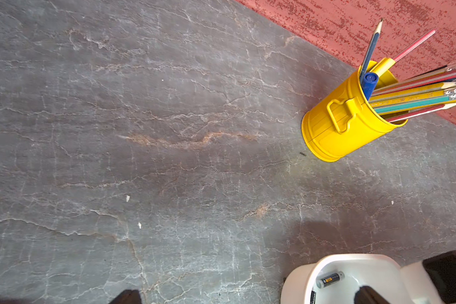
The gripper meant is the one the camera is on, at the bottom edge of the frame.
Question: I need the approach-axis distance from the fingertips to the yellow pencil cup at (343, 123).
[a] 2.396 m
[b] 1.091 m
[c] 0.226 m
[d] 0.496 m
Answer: [c] 0.226 m

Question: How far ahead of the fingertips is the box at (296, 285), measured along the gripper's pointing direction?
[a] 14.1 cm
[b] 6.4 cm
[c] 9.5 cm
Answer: [c] 9.5 cm

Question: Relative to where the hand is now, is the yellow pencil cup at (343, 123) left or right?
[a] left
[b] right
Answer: [b] right

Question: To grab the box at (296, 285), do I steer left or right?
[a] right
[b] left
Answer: [a] right

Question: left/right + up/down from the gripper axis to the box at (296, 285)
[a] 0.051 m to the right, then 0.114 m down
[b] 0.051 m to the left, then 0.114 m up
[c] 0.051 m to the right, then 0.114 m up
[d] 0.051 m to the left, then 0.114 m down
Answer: [a] 0.051 m to the right, then 0.114 m down

